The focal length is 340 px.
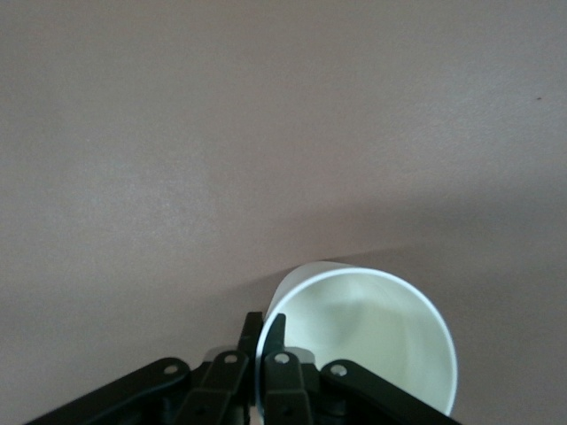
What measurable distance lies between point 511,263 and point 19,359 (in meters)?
0.30

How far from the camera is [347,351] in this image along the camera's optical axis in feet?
0.67

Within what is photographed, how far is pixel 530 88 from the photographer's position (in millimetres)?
200

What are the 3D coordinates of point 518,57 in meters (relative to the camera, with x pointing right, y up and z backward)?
(0.136, 0.093, -0.199)

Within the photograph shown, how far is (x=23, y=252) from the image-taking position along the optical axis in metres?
0.21

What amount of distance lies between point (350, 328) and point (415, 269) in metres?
0.05

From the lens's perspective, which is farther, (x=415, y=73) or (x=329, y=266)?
(x=415, y=73)

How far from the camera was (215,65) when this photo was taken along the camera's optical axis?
0.20 m

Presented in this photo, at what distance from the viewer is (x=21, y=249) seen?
0.681ft

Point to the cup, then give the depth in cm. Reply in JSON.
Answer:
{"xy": [373, 341], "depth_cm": 19.5}

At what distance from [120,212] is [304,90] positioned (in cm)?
13.2

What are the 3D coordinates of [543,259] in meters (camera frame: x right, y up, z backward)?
(0.152, -0.026, -0.201)

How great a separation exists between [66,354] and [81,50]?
0.608ft

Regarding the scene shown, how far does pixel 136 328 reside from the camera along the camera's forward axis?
8.14 inches

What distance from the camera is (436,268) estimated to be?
0.663ft

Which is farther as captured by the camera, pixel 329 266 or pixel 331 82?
pixel 331 82

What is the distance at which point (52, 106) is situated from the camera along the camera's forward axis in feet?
0.68
